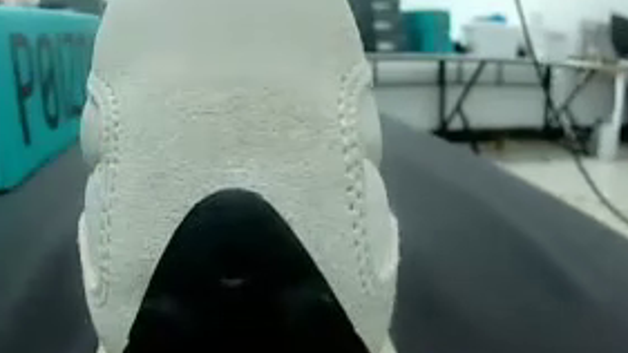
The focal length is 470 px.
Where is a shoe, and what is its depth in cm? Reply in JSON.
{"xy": [226, 65], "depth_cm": 9.7}
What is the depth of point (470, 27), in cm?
274.7
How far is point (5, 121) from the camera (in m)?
0.356
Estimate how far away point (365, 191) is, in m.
0.097
